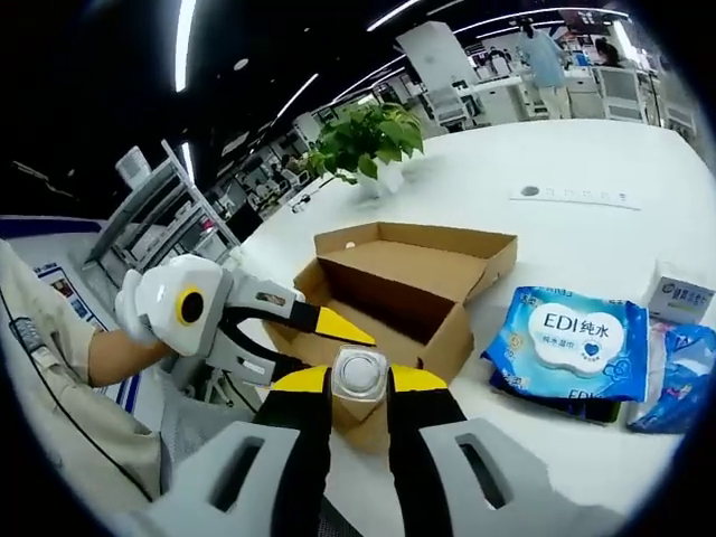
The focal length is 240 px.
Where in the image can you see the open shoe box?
(420,275)

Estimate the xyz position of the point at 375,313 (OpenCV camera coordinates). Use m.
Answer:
(0.025, 0.078, 0.368)

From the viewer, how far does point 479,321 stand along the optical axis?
0.856 ft

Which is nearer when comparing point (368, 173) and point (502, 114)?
point (368, 173)

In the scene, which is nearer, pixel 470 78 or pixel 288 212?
pixel 288 212

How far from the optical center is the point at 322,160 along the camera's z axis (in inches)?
26.56

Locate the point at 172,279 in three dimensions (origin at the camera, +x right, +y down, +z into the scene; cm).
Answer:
(-12.4, 1.0, 12.1)

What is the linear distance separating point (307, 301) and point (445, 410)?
379mm

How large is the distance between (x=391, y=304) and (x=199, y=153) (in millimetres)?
5743

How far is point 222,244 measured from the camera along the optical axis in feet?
6.793

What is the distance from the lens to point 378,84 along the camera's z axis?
4751 millimetres

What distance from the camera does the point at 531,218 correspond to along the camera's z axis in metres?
0.321

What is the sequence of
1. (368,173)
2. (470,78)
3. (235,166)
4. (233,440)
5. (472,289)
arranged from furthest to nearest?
(235,166) → (470,78) → (368,173) → (472,289) → (233,440)

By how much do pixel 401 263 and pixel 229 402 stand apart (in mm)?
1895

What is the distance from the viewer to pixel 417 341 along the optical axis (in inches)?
11.38

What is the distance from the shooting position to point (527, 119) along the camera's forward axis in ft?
6.975

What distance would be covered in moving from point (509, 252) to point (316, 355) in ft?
1.051

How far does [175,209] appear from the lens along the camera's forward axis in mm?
2925
